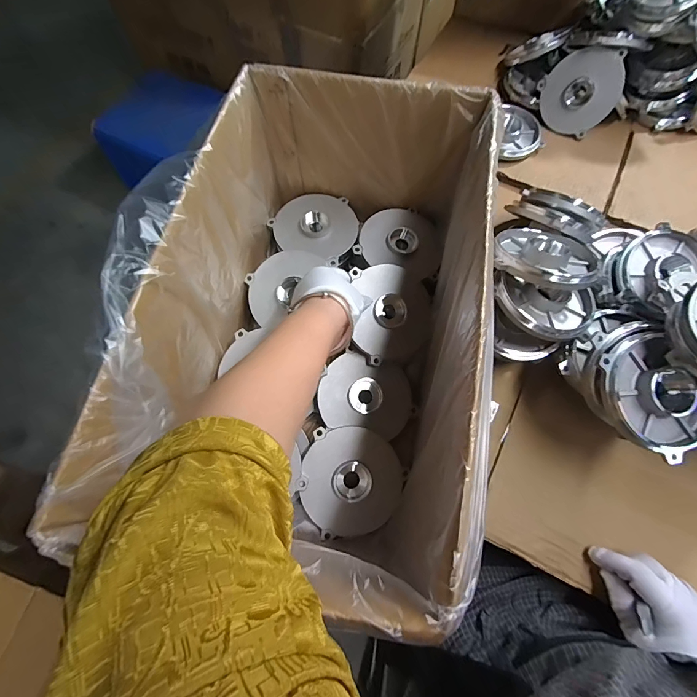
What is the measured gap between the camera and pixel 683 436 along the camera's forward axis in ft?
1.112

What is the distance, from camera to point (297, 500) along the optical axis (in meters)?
0.375

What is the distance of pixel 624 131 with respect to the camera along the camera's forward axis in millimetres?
626

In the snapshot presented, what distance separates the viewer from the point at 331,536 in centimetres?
37.2

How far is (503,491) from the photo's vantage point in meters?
0.413

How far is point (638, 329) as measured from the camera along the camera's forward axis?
0.368m

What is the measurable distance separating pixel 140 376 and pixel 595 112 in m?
0.761

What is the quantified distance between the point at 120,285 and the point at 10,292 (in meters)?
1.689

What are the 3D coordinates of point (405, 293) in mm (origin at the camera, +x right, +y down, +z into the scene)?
(70, -68, 437)

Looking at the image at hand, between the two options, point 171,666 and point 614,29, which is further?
point 614,29

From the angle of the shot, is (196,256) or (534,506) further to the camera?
(534,506)

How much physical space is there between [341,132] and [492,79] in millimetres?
454

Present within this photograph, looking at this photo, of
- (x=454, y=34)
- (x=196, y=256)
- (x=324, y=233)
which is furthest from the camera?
(x=454, y=34)

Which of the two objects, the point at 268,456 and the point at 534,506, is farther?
the point at 534,506

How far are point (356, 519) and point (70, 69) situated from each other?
8.057 feet

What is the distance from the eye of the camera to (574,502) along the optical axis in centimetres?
41.8

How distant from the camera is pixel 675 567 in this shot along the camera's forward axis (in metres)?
0.396

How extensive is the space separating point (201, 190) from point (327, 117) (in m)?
0.174

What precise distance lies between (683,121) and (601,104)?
0.640 ft

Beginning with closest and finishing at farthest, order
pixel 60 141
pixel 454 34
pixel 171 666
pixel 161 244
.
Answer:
pixel 171 666, pixel 161 244, pixel 454 34, pixel 60 141

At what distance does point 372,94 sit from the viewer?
14.22 inches

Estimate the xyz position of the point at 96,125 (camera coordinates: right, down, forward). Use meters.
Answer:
(-0.901, -0.799, 1.265)

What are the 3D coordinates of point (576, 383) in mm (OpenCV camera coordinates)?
(252, 39, 392)
